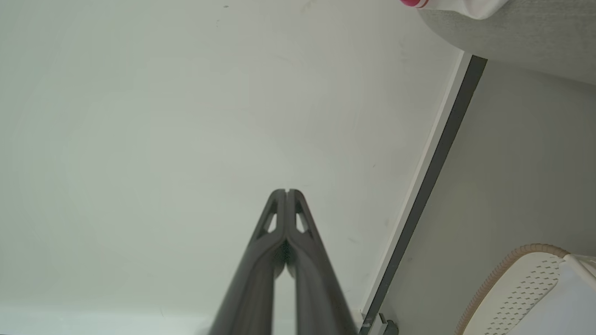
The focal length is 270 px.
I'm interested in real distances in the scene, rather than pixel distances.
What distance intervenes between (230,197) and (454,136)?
0.625 m

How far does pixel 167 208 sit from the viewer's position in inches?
29.92

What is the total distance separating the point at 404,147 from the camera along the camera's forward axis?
72.1 centimetres

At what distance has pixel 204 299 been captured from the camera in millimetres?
972

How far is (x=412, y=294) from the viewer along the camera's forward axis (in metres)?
0.851

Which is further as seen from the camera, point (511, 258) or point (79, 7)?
point (79, 7)

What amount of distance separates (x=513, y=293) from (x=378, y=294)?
643 mm

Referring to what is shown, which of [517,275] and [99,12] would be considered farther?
[99,12]

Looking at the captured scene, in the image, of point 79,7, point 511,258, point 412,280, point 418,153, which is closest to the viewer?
point 511,258

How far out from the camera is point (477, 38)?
0.282 metres

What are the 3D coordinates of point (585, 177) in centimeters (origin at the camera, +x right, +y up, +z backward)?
(45.7, -1.6, -41.9)

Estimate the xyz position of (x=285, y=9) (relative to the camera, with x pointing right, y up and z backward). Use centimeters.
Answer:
(-2.7, 31.5, -54.8)

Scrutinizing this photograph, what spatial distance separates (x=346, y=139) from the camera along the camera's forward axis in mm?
697

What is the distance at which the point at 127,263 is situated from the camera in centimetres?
85.7

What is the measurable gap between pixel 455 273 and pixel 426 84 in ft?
1.570

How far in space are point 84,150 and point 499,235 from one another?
98.7 cm

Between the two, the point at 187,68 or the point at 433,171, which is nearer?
the point at 187,68

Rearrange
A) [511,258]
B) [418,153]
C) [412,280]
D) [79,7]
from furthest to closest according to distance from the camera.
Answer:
1. [412,280]
2. [418,153]
3. [79,7]
4. [511,258]

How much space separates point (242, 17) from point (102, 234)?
0.743 m

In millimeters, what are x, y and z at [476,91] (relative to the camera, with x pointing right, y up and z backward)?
(430, 183, -661)

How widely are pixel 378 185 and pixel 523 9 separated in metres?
0.598

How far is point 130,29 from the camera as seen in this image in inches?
21.25

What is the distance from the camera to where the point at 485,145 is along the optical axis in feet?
2.061
